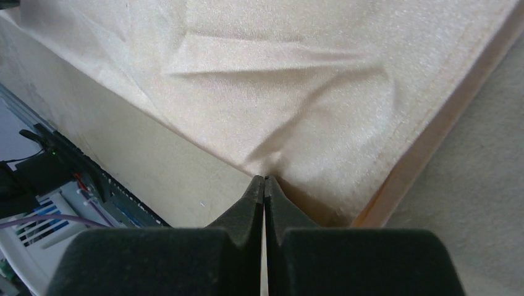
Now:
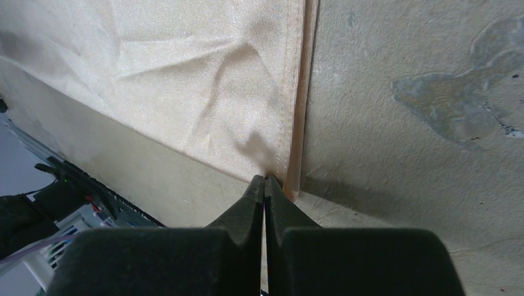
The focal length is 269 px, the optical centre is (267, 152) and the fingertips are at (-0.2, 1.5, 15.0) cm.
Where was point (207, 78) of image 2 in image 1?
[300, 93]
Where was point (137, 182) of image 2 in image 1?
[143, 172]
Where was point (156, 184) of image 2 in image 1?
[168, 179]
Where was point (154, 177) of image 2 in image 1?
[169, 172]
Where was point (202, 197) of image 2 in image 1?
[225, 205]
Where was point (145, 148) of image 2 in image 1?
[168, 142]
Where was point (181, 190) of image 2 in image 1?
[201, 193]
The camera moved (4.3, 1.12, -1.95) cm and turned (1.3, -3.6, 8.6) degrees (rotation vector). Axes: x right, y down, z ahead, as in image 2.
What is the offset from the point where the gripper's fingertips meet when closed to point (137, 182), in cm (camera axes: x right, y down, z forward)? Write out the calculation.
Same point in image 1: (143, 172)
Lens distortion: small
Without the rotation = (143, 172) rotated by (-1.3, 3.6, -8.6) degrees = (167, 194)
Parallax in x = 167 − 137 = 30 px
Pixels from centre = 167 − 267 = -100 px
Depth = (focal length × move right − pixels from centre × move ahead) ÷ parallax = (269 × 4.3 − (-100) × (-1.95)) ÷ 30 = (1156.7 − 195) ÷ 30 = 961.7 ÷ 30 = 32.1 cm
Right of the camera = (x − centre x) × depth ÷ focal length = (137 − 267) × 32.1 ÷ 269 = -15.5 cm
Down from the camera = (y − centre y) × depth ÷ focal length = (182 − 152) × 32.1 ÷ 269 = 3.6 cm
From the fingertips = (right, down, depth) − fingertips = (-15.5, 3.6, 32.1) − (-0.2, 1.5, 15.0) = (-15.3, 2.1, 17.1) cm
Would closing now pinch that exact spot? no
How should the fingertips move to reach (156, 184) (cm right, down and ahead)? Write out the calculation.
Same point in image 1: (168, 179)
Lens distortion: small
Without the rotation = (168, 179) rotated by (-1.3, 3.6, -8.6) degrees = (192, 198)
Parallax in x = 192 − 156 = 36 px
Pixels from centre = 192 − 267 = -75 px
Depth = (focal length × move right − pixels from centre × move ahead) ÷ parallax = (269 × 4.3 − (-75) × (-1.95)) ÷ 36 = (1156.7 − 146.25) ÷ 36 = 1010.45 ÷ 36 = 28.1 cm
Right of the camera = (x − centre x) × depth ÷ focal length = (156 − 267) × 28.1 ÷ 269 = -11.6 cm
Down from the camera = (y − centre y) × depth ÷ focal length = (184 − 152) × 28.1 ÷ 269 = 3.3 cm
From the fingertips = (right, down, depth) − fingertips = (-11.6, 3.3, 28.1) − (-0.2, 1.5, 15.0) = (-11.4, 1.8, 13.1) cm
Would closing now pinch that exact spot? no
